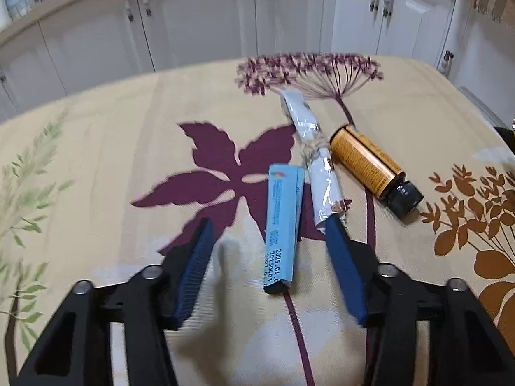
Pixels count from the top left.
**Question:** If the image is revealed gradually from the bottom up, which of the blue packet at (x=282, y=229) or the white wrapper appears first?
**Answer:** the blue packet

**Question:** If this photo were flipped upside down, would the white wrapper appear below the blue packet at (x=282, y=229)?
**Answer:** yes

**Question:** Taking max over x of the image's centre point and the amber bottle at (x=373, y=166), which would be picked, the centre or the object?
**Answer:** the object

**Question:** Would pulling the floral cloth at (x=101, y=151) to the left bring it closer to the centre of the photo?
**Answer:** no

